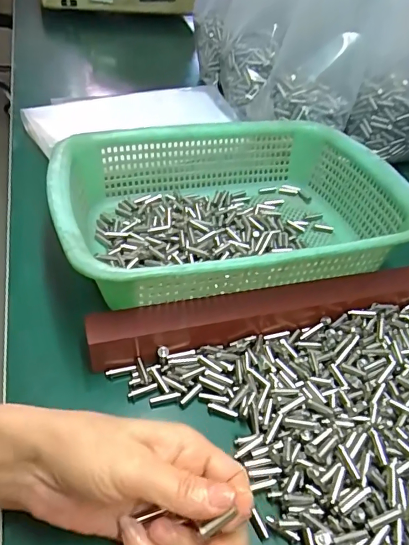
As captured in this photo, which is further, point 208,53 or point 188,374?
point 208,53

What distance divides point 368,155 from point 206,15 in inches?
17.79

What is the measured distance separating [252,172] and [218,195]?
0.160 ft

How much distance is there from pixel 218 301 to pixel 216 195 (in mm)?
187

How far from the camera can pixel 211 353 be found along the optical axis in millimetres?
321

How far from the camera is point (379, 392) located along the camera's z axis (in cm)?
30.7

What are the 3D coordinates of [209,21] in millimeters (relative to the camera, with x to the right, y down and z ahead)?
(8, -408, 721)

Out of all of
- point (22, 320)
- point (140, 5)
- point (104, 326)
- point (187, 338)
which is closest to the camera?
point (104, 326)

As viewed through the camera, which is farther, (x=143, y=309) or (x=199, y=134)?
(x=199, y=134)

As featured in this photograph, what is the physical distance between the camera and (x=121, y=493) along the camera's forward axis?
19.8cm

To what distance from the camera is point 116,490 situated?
19.8cm

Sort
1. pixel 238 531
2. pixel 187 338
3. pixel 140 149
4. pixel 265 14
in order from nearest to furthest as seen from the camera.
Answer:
pixel 238 531
pixel 187 338
pixel 140 149
pixel 265 14

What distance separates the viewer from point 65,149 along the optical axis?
40.8 cm

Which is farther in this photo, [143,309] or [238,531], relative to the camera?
[143,309]

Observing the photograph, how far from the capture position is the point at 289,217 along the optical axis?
0.465 m

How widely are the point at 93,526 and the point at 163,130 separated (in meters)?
0.359

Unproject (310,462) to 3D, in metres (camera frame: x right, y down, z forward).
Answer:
(0.065, 0.116, 0.262)

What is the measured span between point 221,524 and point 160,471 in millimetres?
37

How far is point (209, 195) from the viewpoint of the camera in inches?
19.23

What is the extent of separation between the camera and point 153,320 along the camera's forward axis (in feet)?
1.000

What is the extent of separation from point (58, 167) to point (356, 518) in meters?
0.339

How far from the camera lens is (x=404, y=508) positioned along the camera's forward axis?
0.789 ft

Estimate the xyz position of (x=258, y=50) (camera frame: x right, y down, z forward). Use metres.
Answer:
(0.076, -0.315, 0.626)
